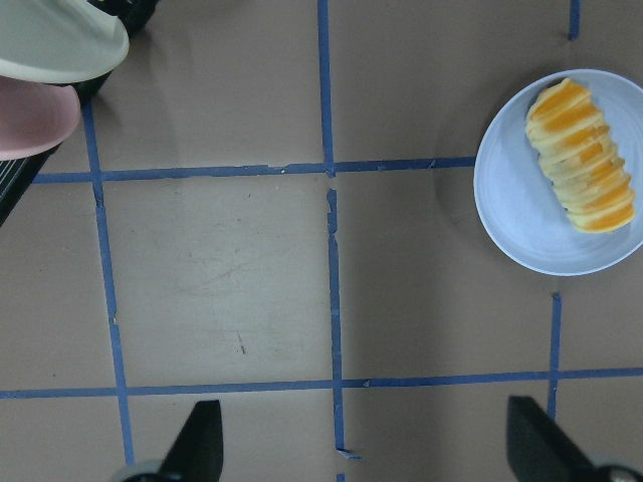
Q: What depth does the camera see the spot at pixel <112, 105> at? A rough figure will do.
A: 47 centimetres
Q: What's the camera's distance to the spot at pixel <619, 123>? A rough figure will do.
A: 46 centimetres
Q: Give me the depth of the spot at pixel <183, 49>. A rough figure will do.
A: 46 centimetres
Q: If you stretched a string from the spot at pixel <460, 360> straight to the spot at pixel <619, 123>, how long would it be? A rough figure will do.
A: 29 centimetres
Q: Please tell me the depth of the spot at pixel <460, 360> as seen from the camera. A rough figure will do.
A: 52 centimetres
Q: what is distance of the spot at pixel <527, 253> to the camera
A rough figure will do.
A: 48 centimetres
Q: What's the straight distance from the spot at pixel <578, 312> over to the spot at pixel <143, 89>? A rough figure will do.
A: 51 centimetres
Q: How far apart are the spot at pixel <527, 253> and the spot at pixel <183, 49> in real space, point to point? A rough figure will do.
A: 40 centimetres
